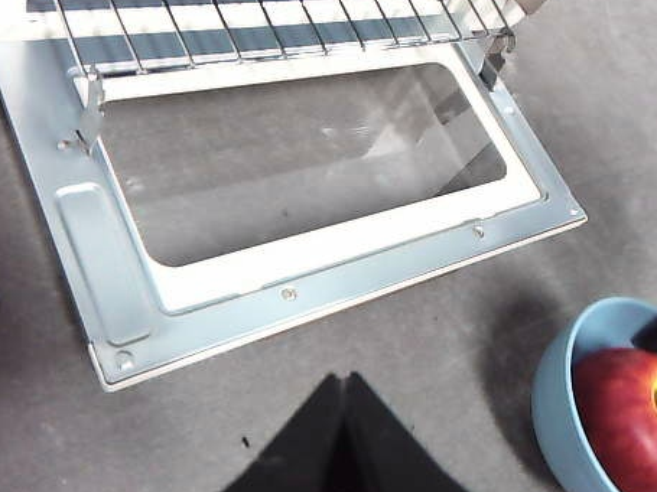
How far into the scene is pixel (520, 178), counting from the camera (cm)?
39.7 centimeters.
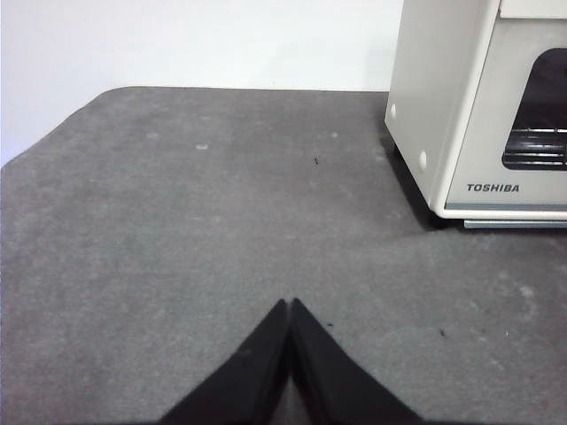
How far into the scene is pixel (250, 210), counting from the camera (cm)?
38.7 centimeters.
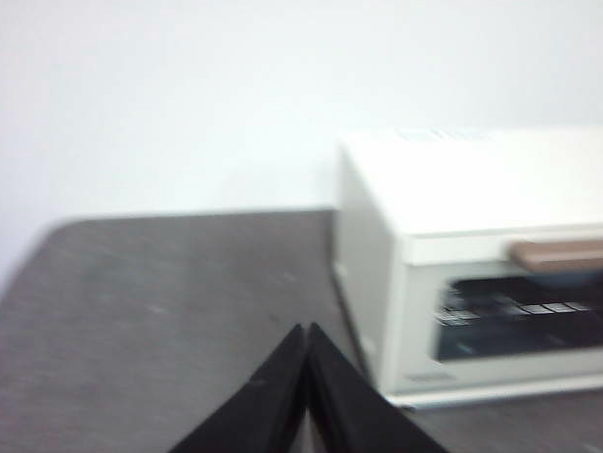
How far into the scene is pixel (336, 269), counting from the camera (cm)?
57.9 centimeters.
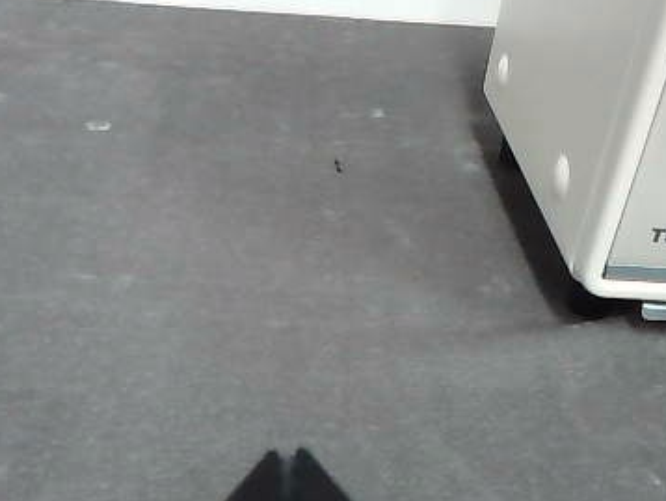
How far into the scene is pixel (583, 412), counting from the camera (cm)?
32.2 centimeters.
